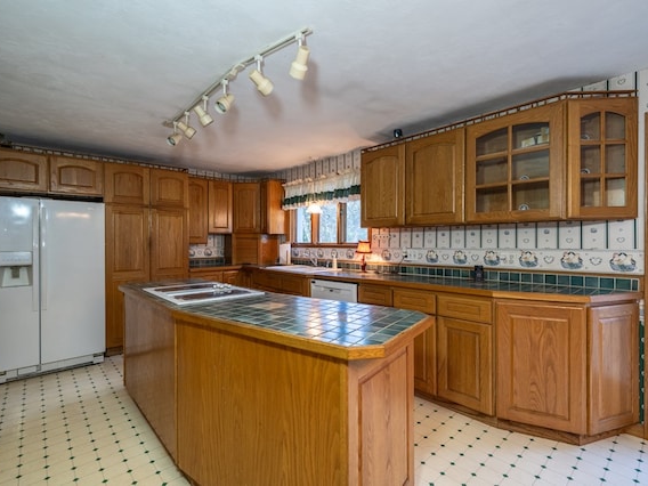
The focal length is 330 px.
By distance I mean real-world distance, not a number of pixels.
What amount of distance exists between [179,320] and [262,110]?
1.77 metres

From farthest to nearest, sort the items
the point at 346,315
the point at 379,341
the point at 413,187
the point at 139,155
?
the point at 139,155, the point at 413,187, the point at 346,315, the point at 379,341

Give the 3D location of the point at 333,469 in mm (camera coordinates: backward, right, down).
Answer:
(-1169, 32, 791)

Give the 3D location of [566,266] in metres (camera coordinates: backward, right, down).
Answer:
(-2.50, 1.76, 0.17)

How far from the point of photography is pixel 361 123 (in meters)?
3.01

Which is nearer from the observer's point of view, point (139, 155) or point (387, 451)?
point (387, 451)

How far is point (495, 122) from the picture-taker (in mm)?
2480

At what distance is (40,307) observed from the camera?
2.99 m

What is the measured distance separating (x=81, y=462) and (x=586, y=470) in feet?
9.21

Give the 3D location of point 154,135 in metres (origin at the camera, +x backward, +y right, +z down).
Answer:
(-3.21, -1.66, -1.06)

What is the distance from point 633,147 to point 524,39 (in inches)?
43.9

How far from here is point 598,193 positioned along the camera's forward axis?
225cm

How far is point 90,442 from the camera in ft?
6.69

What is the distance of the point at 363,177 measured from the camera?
337 cm

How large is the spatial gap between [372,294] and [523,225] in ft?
4.33

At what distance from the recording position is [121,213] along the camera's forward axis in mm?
3566

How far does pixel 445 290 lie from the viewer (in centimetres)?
249

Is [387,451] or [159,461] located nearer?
[387,451]

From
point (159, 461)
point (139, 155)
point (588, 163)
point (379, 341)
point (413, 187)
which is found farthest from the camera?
point (139, 155)

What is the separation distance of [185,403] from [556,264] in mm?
2661

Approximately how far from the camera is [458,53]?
1907 mm

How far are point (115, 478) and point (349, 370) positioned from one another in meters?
1.56

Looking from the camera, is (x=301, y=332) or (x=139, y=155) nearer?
(x=301, y=332)
